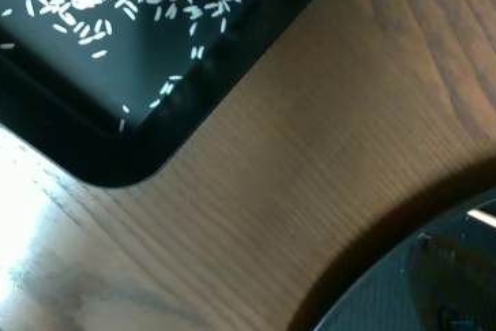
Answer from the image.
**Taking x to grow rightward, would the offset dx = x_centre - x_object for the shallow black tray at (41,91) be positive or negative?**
Positive

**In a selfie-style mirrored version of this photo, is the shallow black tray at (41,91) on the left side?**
No

